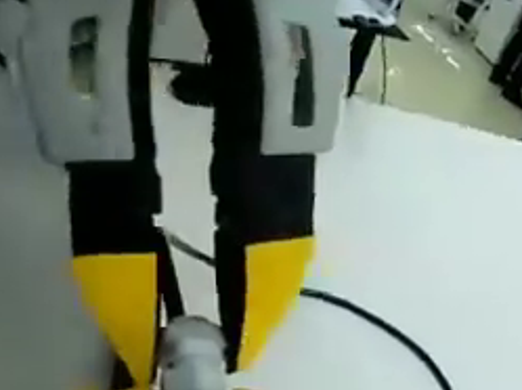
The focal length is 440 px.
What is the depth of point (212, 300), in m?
0.358
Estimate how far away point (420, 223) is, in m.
0.479
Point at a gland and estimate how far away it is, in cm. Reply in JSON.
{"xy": [189, 372], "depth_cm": 11.0}
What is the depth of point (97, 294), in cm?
10.4
